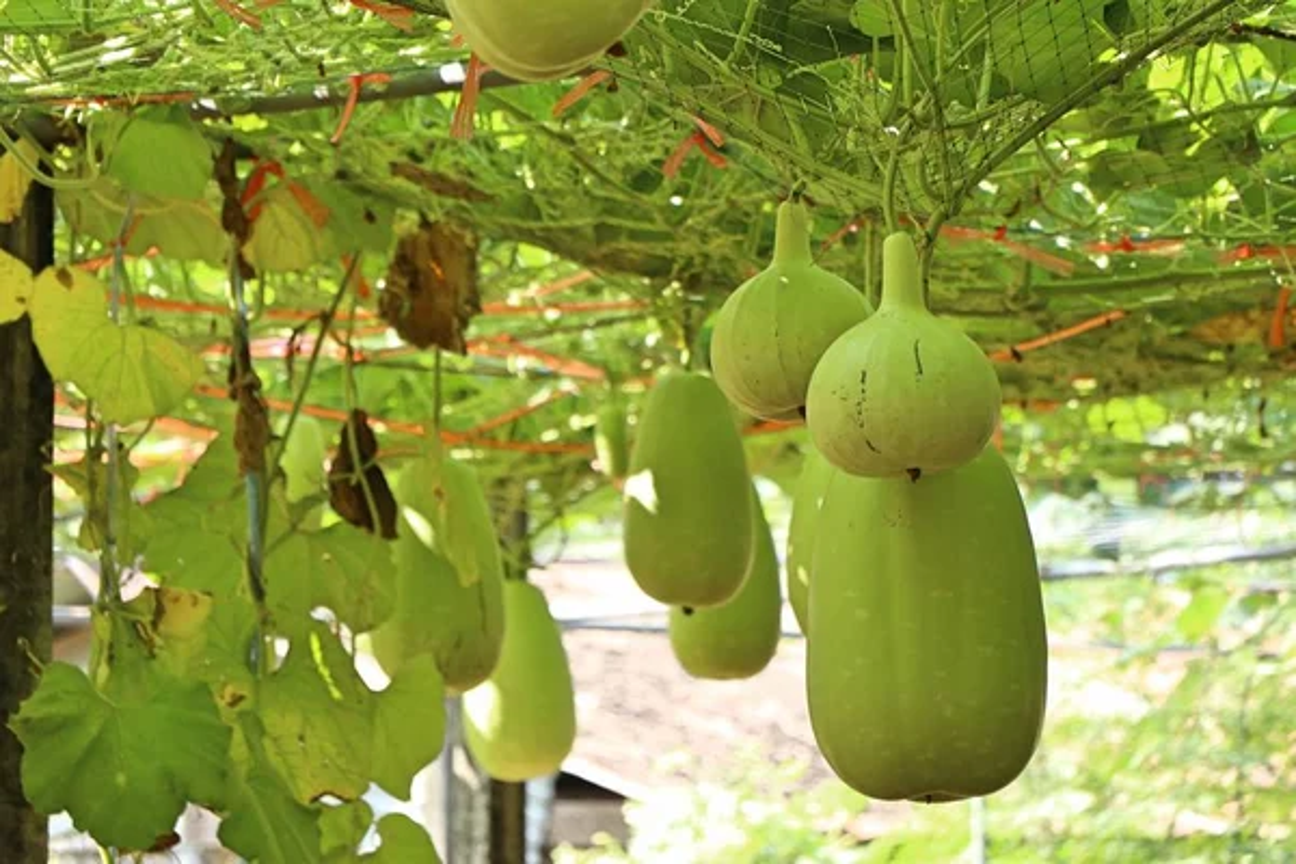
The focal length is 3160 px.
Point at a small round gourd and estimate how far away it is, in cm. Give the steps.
Position in the image: (901, 385)
Edges: (895, 476), (910, 238)
Span in the image = sqrt((910 - 895)**2 + (476 - 238)**2) = 238 px
Real span ~ 17.4 cm
Depth = focal length * real span / span in the image = 3160 * 17.4 / 238 = 231.0 cm
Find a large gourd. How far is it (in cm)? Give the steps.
Position in the image: (927, 633)
Edges: (923, 798), (927, 478)
Span in the image = sqrt((927 - 923)**2 + (798 - 478)**2) = 320 px
Real span ~ 25.4 cm
Depth = focal length * real span / span in the image = 3160 * 25.4 / 320 = 250.8 cm
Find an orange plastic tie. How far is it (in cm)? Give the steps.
Position in the image: (467, 100)
Edges: (459, 139), (478, 57)
Span in the image = sqrt((478 - 459)**2 + (139 - 57)**2) = 84 px
Real span ~ 6.7 cm
Depth = focal length * real span / span in the image = 3160 * 6.7 / 84 = 252.0 cm
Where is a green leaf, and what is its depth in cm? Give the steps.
Position in the image: (122, 754)
Edges: (18, 737), (225, 767)
Span in the image = sqrt((225 - 18)**2 + (767 - 737)**2) = 209 px
Real span ~ 20.8 cm
Depth = focal length * real span / span in the image = 3160 * 20.8 / 209 = 314.5 cm
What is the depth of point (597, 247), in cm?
439.6
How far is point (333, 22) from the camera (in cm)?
298.4
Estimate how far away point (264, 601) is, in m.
3.763
